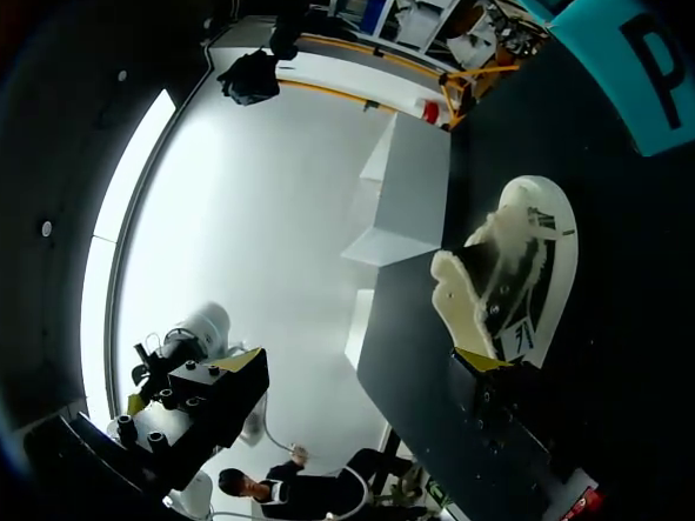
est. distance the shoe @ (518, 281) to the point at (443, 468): 11.1 inches
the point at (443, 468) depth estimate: 9.3 inches
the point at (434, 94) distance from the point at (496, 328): 90.0 inches
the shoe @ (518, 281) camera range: 6.7 inches
